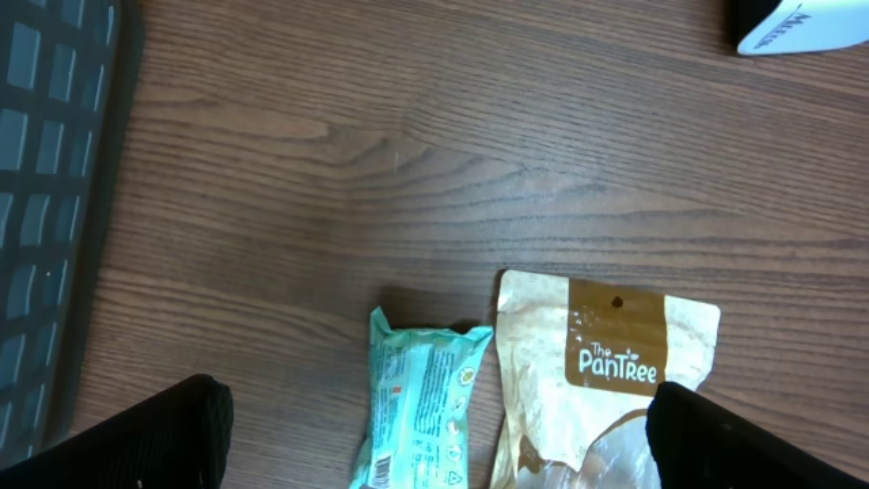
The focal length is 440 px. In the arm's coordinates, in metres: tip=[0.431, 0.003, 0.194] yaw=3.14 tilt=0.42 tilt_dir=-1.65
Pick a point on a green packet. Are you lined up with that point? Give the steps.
Green packet: at (424, 360)
Going straight down, the gripper lands at: (424, 284)
Gap right in the image ≈ 0.000 m
Gap up in the image ≈ -0.043 m
Image right, in the arm's axes = (cos(yaw), sin(yaw)) = (cos(3.14), sin(3.14)) = (-1.000, 0.002)
Image up, in the arm's axes = (-sin(yaw), cos(yaw)) = (-0.002, -1.000)
Move = gap right * image right + gap up * image up = 0.000 * (-1.000, 0.002) + (-0.043) * (-0.002, -1.000) = (0.000, 0.043) m
New position = tip + move = (0.431, 0.003) + (0.000, 0.043) = (0.431, 0.046) m
Length of the move = sqrt(0.000^2 + 0.043^2) = 0.043 m
Lined up (within 0.02 m)? 0.043 >= 0.02, so no
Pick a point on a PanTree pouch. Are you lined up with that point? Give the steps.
PanTree pouch: at (599, 340)
Going straight down, the gripper lands at: (424, 284)
Gap right in the image ≈ 0.109 m
Gap up in the image ≈ -0.031 m
Image right, in the arm's axes = (cos(yaw), sin(yaw)) = (cos(3.14), sin(3.14)) = (-1.000, 0.002)
Image up, in the arm's axes = (-sin(yaw), cos(yaw)) = (-0.002, -1.000)
Move = gap right * image right + gap up * image up = 0.109 * (-1.000, 0.002) + (-0.031) * (-0.002, -1.000) = (-0.109, 0.031) m
New position = tip + move = (0.431, 0.003) + (-0.109, 0.031) = (0.322, 0.034) m
Length of the move = sqrt((-0.109)^2 + 0.031^2) = 0.113 m
Lined up (within 0.02 m)? 0.113 >= 0.02, so no
